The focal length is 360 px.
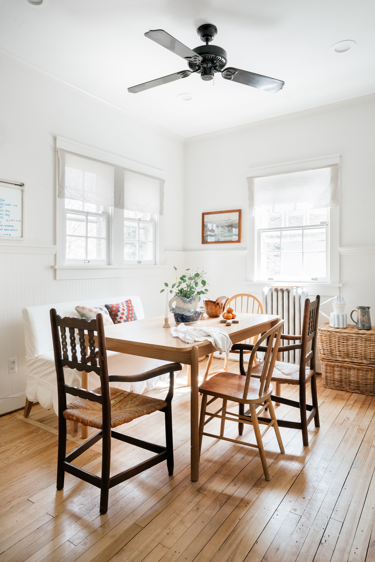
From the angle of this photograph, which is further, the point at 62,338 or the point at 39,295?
the point at 39,295

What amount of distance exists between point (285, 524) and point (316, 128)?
3.90 m

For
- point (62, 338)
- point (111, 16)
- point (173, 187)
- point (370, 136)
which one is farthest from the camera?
point (173, 187)

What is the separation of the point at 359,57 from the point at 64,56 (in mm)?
2485

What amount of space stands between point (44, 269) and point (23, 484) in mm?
1862

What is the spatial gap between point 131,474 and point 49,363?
1.29m

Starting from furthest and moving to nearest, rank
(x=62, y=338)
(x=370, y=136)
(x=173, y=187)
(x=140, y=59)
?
1. (x=173, y=187)
2. (x=370, y=136)
3. (x=140, y=59)
4. (x=62, y=338)

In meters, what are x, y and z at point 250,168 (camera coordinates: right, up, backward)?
(0.80, 1.42, -4.59)

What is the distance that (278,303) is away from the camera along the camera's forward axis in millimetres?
4094

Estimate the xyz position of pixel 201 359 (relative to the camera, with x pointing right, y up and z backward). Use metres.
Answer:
(0.18, -1.02, -4.70)

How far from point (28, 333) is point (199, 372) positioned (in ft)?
6.75

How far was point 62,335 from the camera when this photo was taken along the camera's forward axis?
1838 millimetres

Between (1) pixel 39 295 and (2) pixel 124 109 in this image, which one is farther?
(2) pixel 124 109

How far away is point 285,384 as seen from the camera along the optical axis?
12.5 feet

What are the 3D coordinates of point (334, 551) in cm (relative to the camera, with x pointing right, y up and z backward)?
(61, -113, -152)

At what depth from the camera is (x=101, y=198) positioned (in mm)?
3844

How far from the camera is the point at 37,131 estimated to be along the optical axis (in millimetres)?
3262

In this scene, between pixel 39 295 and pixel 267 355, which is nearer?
pixel 267 355

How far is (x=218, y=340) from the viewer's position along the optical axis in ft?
6.93

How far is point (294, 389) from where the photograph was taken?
3.63m

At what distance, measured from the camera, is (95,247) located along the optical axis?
3898mm

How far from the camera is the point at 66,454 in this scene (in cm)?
231

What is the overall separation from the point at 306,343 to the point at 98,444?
60.4 inches
